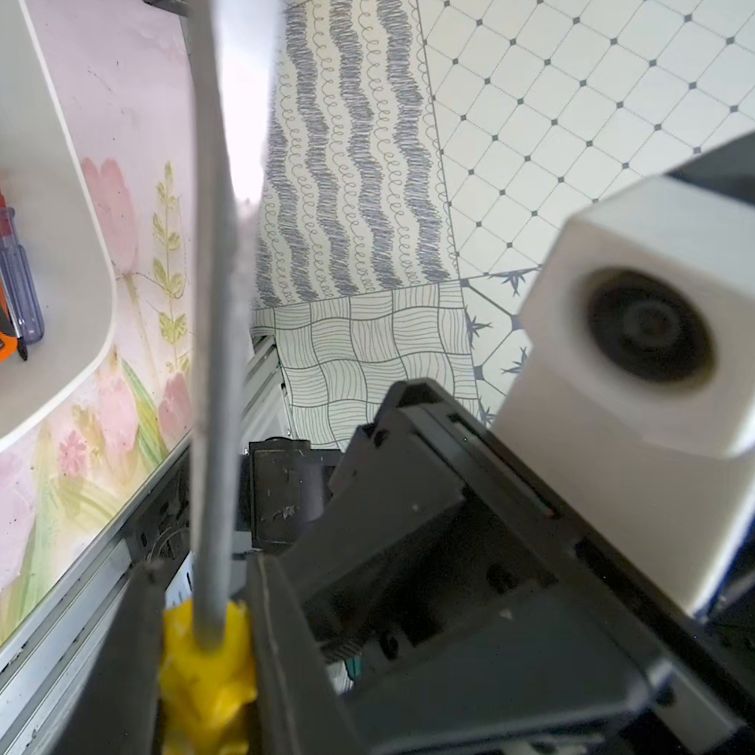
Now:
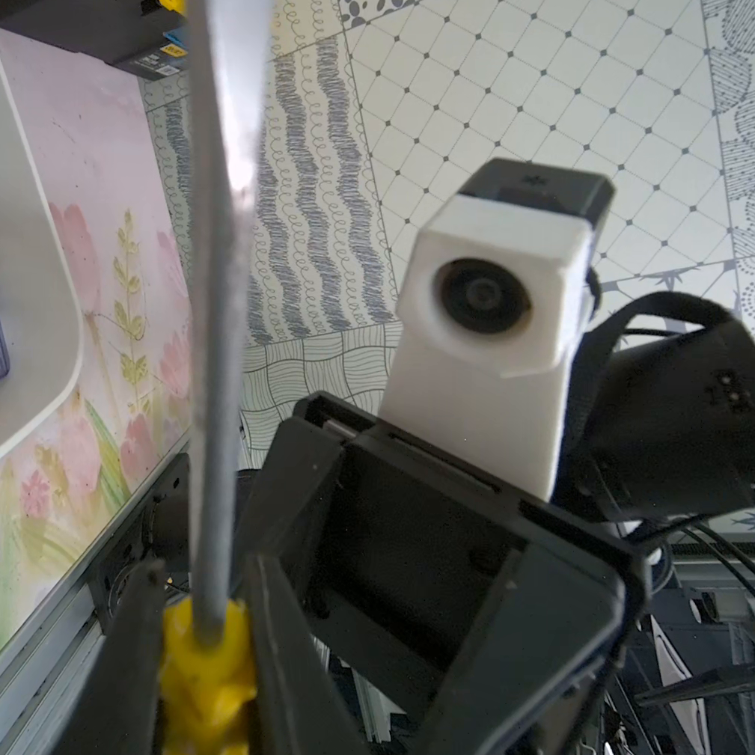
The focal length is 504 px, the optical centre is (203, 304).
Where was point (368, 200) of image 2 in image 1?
[428, 148]
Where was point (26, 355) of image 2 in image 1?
[61, 317]
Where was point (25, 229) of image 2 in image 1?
[56, 189]
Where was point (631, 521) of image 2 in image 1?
moved
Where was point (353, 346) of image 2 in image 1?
[404, 305]
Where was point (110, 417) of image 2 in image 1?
[148, 376]
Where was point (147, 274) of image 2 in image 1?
[187, 230]
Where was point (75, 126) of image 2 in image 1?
[112, 73]
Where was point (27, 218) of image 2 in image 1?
[58, 178]
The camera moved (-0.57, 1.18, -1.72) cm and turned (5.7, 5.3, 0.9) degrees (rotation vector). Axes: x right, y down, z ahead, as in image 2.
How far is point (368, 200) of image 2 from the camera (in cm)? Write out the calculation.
In image 1: (428, 148)
Lens distortion: small, but non-square pixels can throw off triangulation
Estimated depth ≈ 66.3 cm
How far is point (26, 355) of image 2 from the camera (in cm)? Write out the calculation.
In image 1: (61, 317)
Lens distortion: small
Corrected for the turn = (61, 317) rotated by (-5.7, -5.3, -0.9) degrees = (8, 371)
Parallax in x = 8 − 26 = -18 px
Pixels from centre = 8 − 203 = -195 px
Depth = (focal length × move right − pixels from centre × move ahead) / parallax = (504 × (-0.57) − (-195) × (-1.72)) / (-18) = (-287.28 − 335.4) / (-18) = -622.68 / (-18) = 34.6 cm
